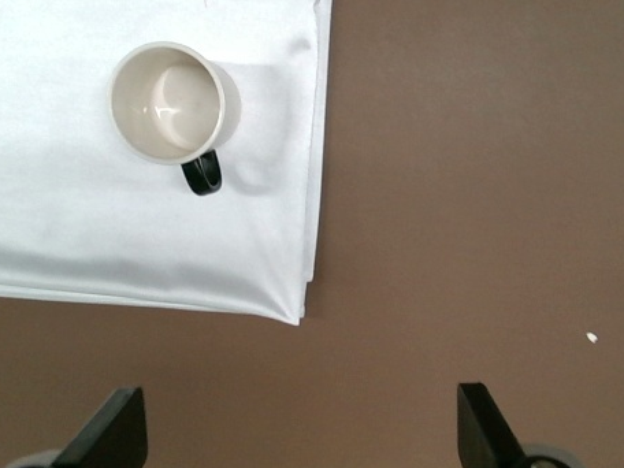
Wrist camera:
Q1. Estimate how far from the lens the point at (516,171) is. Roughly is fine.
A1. Around 19 in.

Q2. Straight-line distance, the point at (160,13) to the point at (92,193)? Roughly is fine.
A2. Around 7 in.

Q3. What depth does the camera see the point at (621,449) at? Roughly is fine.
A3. Around 21 in.

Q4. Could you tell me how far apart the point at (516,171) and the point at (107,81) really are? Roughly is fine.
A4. Around 16 in.

